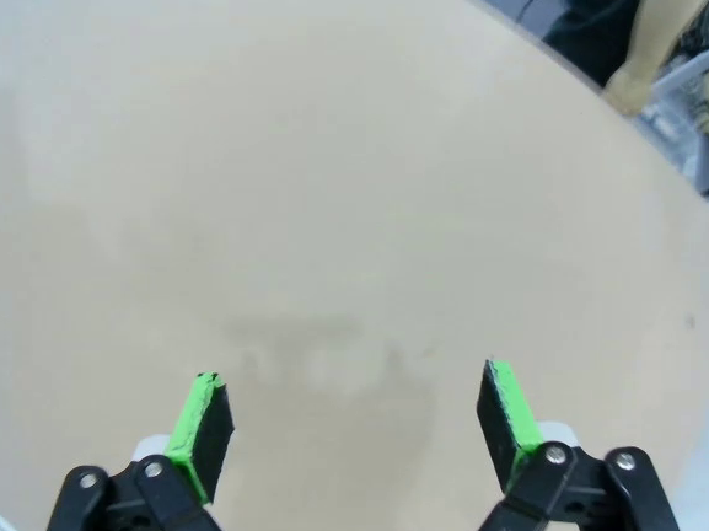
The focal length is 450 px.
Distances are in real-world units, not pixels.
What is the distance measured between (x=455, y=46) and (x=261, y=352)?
11.67 inches

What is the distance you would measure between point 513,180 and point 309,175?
16.1 cm

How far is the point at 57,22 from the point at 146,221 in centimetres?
22.7

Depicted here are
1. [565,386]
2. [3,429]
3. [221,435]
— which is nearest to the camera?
[221,435]

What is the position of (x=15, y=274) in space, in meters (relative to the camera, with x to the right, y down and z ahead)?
(-0.248, 0.005, 0.260)

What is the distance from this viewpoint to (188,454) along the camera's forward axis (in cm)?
9.5

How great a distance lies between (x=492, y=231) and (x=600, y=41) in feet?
1.73

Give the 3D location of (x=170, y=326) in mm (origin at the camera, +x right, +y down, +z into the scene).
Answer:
(-122, 39, 277)

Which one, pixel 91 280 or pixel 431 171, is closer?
pixel 91 280

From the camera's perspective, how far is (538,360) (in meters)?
0.32

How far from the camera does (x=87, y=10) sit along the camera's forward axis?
0.989 ft

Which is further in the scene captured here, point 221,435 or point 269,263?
point 269,263

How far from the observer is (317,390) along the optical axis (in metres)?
0.29

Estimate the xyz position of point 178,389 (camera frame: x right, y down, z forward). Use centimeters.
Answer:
(-11.6, 8.0, 27.1)

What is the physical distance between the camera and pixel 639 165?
370mm

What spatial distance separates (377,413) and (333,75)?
25.2 cm

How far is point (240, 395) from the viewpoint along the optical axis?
0.911 ft

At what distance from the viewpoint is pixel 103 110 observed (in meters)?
0.29

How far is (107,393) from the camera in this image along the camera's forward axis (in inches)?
10.28

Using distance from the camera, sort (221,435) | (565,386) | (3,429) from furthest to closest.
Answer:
(565,386)
(3,429)
(221,435)

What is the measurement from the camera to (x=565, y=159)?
1.155 ft

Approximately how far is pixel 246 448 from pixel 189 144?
21.3 centimetres
